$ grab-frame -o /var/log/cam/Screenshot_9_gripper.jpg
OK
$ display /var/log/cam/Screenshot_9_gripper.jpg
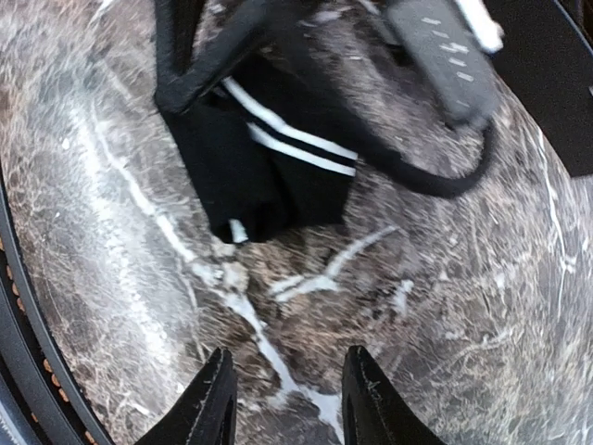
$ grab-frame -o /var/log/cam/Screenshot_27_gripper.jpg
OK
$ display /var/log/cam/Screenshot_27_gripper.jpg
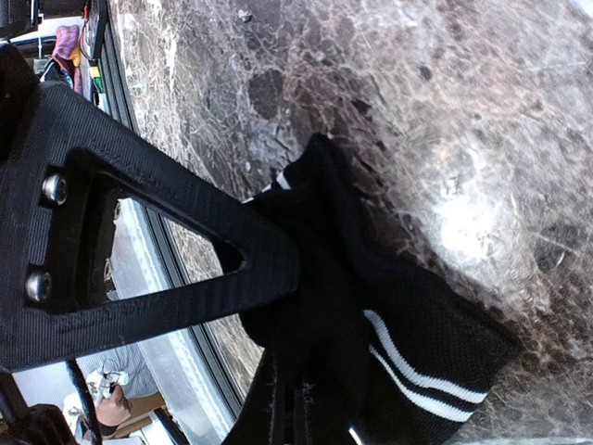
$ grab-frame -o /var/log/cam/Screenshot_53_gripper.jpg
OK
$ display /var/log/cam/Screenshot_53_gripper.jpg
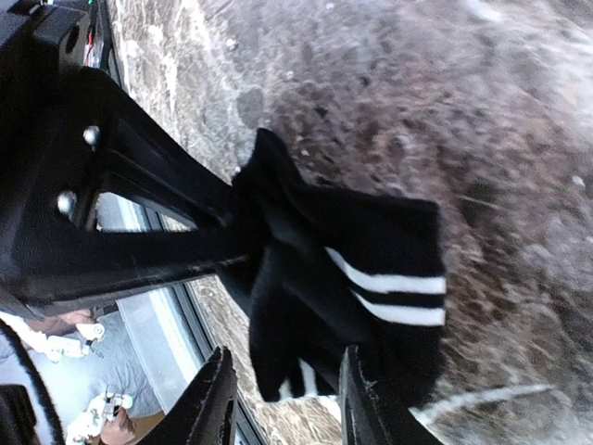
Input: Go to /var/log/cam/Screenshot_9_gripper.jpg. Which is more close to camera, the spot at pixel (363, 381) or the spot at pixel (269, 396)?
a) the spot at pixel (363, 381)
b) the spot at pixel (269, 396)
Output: a)
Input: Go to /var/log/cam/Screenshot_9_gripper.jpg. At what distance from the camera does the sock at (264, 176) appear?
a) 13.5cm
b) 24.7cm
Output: a)
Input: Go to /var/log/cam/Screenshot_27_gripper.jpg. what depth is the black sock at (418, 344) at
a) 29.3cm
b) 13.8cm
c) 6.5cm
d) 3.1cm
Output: c)
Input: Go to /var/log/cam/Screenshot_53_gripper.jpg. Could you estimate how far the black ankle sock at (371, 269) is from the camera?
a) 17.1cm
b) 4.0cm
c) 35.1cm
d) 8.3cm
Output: d)
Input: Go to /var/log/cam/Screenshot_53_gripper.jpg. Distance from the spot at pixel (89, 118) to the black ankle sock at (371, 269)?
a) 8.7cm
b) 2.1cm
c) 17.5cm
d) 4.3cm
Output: a)
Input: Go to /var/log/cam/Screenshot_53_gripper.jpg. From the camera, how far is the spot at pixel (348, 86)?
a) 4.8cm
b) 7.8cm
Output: b)
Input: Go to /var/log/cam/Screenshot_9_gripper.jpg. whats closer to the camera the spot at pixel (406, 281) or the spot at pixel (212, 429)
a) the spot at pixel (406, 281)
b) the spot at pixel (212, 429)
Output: b)
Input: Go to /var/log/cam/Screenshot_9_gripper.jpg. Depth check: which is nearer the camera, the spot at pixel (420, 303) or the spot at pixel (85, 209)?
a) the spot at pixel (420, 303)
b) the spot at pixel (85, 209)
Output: b)
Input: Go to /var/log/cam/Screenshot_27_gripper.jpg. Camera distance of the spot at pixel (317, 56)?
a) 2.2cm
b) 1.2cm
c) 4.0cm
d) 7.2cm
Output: d)
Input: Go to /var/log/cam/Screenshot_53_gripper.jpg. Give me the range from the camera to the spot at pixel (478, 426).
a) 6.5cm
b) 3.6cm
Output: a)
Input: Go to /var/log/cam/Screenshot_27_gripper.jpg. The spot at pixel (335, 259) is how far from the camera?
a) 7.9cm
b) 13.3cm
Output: a)
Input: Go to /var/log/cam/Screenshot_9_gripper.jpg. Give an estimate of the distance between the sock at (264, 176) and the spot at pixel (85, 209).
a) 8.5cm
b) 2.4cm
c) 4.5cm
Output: a)
